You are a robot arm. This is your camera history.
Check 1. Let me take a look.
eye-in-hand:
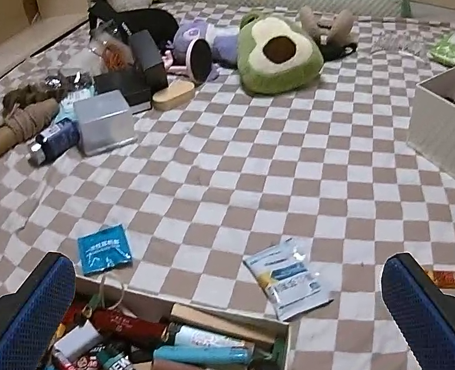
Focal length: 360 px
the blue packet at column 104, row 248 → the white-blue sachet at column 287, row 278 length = 22.4 cm
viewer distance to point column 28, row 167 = 56.7 cm
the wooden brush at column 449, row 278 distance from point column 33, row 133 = 71.7 cm
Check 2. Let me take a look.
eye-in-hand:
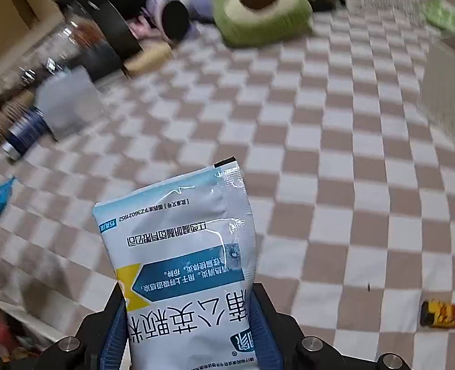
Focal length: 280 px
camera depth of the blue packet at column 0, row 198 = 15.7 cm
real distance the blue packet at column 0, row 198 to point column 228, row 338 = 18.3 cm
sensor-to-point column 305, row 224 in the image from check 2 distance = 25.7 cm
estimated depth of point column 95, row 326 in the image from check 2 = 7.7 cm
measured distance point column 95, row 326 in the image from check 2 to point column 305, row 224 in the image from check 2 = 21.5 cm
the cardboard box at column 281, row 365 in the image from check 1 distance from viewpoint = 28.1 cm
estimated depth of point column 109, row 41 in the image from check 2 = 42.0 cm
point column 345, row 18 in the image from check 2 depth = 51.0 cm
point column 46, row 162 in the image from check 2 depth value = 37.8 cm
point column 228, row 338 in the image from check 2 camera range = 9.6 cm
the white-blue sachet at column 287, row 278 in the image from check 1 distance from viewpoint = 39.2 cm
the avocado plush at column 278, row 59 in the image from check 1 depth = 66.8 cm
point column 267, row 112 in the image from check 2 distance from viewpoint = 35.7 cm
